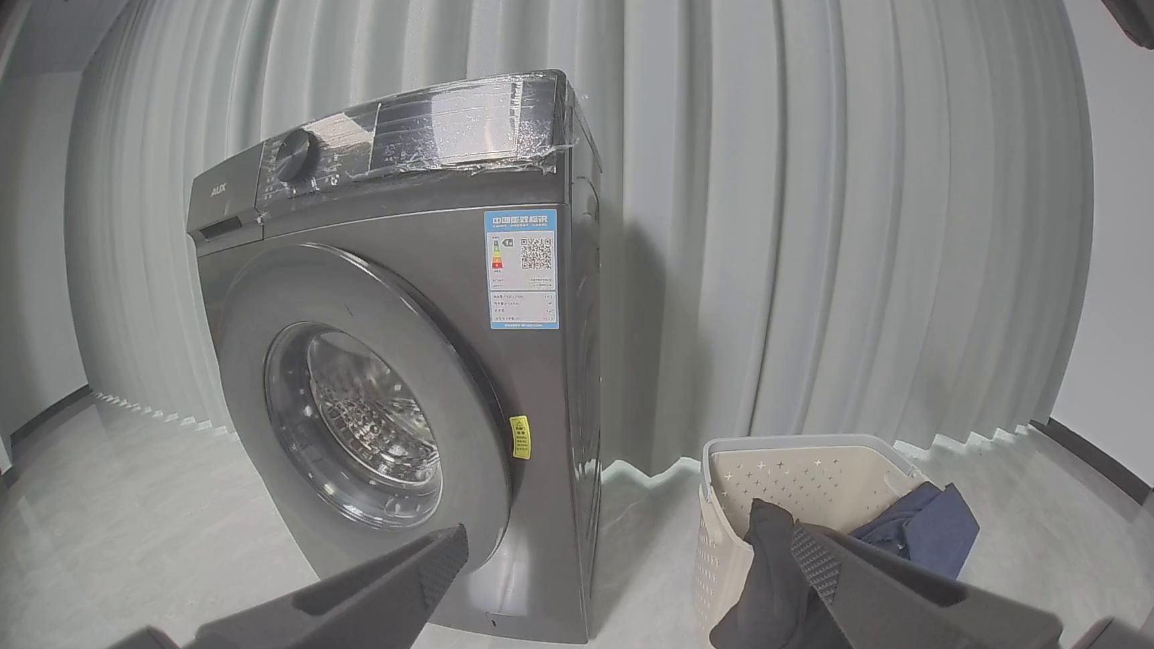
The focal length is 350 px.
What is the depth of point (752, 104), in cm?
69.8
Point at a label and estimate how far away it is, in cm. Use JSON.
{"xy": [520, 271], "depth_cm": 30.5}
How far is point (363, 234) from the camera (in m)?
0.289
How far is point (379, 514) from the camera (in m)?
0.414
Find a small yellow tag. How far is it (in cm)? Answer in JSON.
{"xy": [520, 437], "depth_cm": 36.3}
